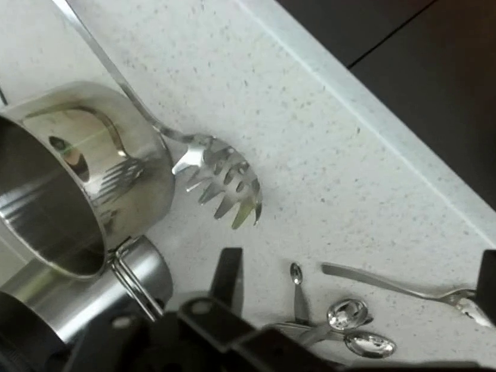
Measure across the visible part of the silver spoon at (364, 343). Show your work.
True size ≈ 4.7 cm
Edges: (344, 339), (395, 351)
Size in the image = √((395 - 344)² + (351 - 339)²) = 52 px
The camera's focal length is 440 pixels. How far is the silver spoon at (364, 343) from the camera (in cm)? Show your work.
Depth = focal length × true size / size in the image = 440 × 4.7 / 52 = 39.8 cm
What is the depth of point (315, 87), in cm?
30.4
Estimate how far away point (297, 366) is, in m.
0.086
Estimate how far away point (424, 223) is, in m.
0.318
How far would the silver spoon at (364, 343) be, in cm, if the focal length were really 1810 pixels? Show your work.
Depth = focal length × true size / size in the image = 1810 × 4.7 / 52 = 163.6 cm
